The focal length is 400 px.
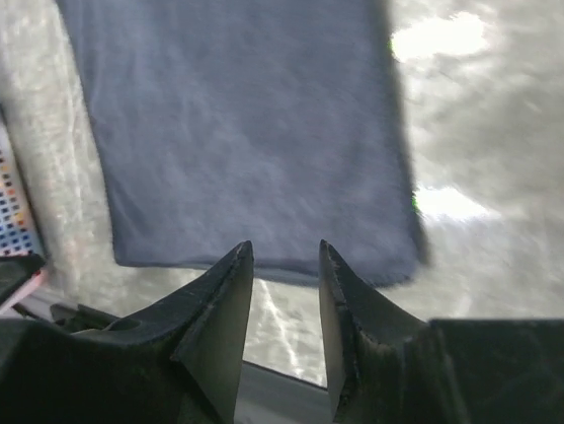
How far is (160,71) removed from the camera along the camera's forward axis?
0.937ft

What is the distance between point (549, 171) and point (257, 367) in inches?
10.22

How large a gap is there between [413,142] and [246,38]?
0.381 ft

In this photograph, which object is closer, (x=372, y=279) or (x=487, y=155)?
(x=487, y=155)

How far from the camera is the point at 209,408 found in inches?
3.38

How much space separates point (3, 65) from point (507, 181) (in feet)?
1.788

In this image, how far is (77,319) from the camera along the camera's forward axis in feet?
1.795

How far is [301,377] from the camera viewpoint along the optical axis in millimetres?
299

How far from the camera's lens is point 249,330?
0.323 meters

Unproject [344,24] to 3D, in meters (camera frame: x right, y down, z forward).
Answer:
(0.032, -0.094, 0.196)

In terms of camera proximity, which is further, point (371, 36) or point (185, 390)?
point (371, 36)

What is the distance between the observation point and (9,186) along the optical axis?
0.523m

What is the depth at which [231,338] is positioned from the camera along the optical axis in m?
0.110

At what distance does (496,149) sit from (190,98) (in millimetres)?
196

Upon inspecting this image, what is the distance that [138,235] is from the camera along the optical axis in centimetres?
38.0

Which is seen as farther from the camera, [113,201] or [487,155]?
[113,201]

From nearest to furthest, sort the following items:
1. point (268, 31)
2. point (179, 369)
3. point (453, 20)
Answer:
point (179, 369) → point (453, 20) → point (268, 31)

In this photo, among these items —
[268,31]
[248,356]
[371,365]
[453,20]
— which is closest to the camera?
[371,365]

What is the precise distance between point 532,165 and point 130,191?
0.315 metres

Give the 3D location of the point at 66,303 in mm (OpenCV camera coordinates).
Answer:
(-305, 130, 576)

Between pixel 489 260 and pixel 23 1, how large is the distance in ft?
1.546

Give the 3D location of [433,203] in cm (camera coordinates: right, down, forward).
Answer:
(7.6, -0.4, 19.5)

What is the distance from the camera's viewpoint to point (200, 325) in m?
0.079
